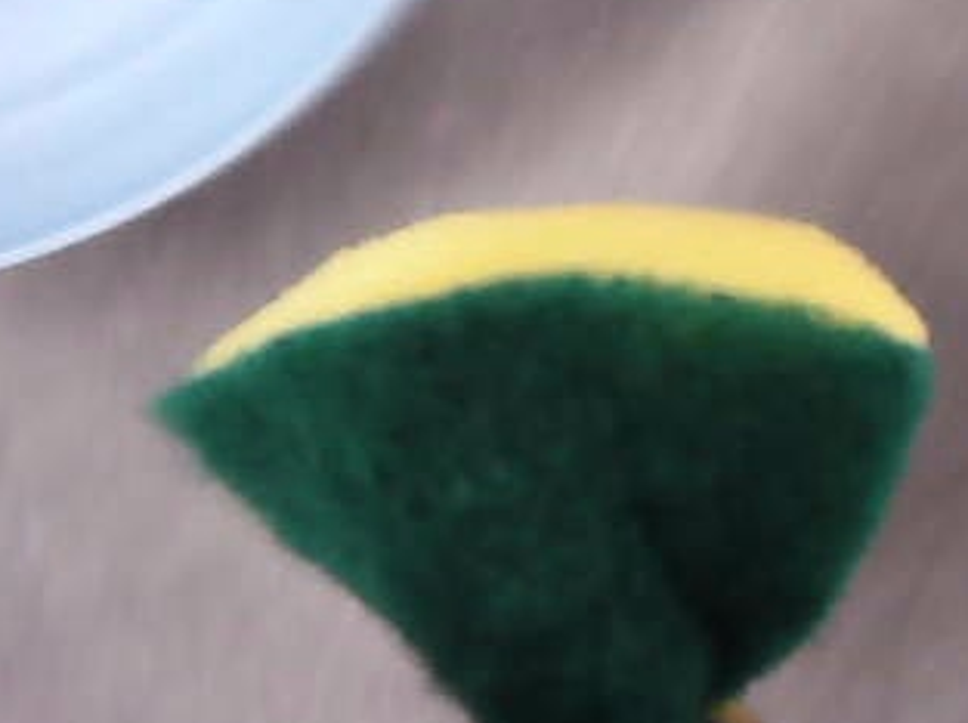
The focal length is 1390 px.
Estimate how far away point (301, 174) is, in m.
0.269
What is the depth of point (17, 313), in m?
0.259
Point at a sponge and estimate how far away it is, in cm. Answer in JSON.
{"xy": [595, 440], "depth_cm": 11.4}
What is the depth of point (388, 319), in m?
0.116
